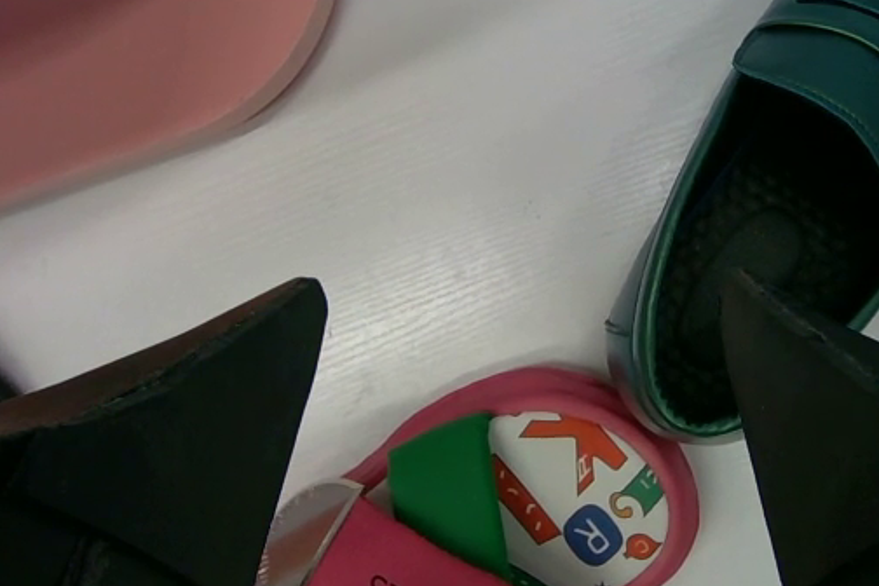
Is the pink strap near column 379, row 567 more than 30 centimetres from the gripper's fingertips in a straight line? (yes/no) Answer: No.
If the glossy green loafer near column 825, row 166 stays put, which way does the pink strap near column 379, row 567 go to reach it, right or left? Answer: right
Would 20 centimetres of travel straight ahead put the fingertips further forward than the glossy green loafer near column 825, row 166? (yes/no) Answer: Yes.
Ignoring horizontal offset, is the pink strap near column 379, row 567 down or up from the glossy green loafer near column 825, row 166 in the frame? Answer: down
